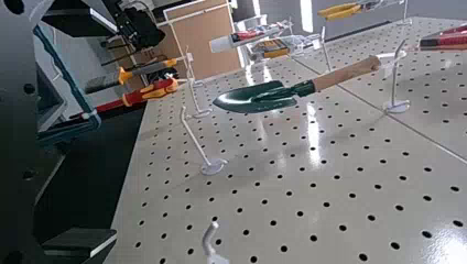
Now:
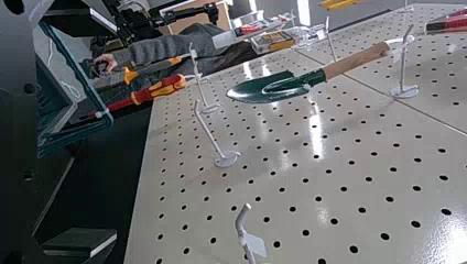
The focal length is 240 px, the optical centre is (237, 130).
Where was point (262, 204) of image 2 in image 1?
[243, 216]
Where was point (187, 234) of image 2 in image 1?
[165, 244]
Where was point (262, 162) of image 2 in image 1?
[248, 172]
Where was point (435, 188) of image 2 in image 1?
[418, 209]
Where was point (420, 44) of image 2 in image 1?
[415, 58]
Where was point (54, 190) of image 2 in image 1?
[41, 189]
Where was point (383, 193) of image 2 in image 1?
[366, 210]
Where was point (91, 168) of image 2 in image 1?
[81, 168]
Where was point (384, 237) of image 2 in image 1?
[363, 257]
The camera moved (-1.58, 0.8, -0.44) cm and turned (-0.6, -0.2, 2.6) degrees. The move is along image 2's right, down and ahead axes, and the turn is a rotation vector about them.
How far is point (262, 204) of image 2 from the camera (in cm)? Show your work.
In image 1: (243, 216)
Lens distortion: small
With the camera's turn undone = (243, 216) rotated by (0.6, 0.2, -2.6) degrees = (248, 213)
Disparity in x = 248 - 262 = -14 px
Pixels from centre = 248 - 237 = 11 px
Depth = (focal length * move right - pixels from centre * move ahead) / disparity = (240 * (-1.58) - 11 * (-0.44)) / (-14) = (-379.2 - (-4.84)) / (-14) = -374.36 / (-14) = 26.7 cm
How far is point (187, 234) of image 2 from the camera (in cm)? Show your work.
In image 1: (165, 244)
Lens distortion: small
With the camera's turn undone = (165, 244) rotated by (0.6, 0.2, -2.6) degrees = (171, 244)
Disparity in x = 171 - 187 = -16 px
Pixels from centre = 171 - 237 = -66 px
Depth = (focal length * move right - pixels from centre * move ahead) / disparity = (240 * (-1.58) - (-66) * (-0.44)) / (-16) = (-379.2 - 29.04) / (-16) = -408.24 / (-16) = 25.5 cm
